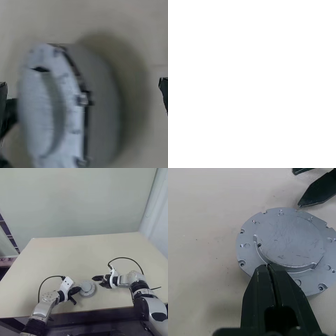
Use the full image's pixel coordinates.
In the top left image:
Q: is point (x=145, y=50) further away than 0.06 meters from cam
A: Yes
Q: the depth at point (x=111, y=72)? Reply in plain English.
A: It's roughly 0.152 meters from the lens.
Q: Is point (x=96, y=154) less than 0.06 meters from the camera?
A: No
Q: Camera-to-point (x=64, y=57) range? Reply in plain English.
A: Close to 0.132 meters.
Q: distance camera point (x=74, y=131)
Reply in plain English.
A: 0.130 meters, roughly.
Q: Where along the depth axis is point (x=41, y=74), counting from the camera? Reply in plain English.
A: Maybe 0.144 meters.
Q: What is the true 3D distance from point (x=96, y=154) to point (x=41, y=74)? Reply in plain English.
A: Straight line: 0.056 meters.
